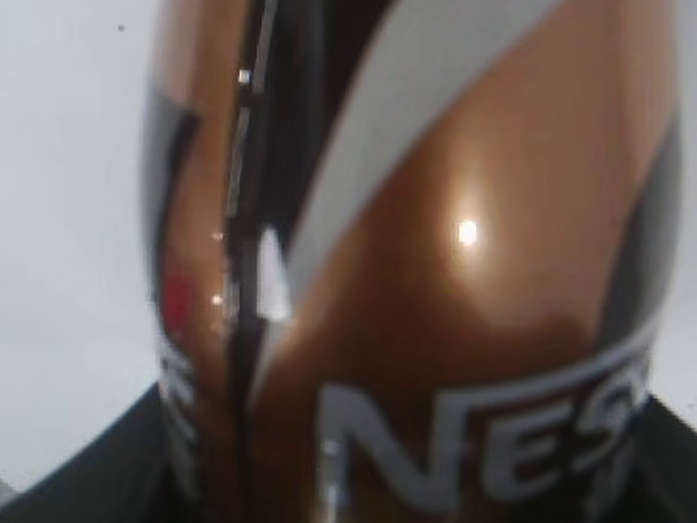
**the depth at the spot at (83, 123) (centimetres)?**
Close to 12.8 centimetres.

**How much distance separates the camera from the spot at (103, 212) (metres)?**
0.139 metres or so.

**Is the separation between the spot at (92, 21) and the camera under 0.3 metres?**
Yes

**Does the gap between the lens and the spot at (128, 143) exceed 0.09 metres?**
Yes

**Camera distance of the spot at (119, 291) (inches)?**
The spot at (119, 291) sits about 5.9 inches away.

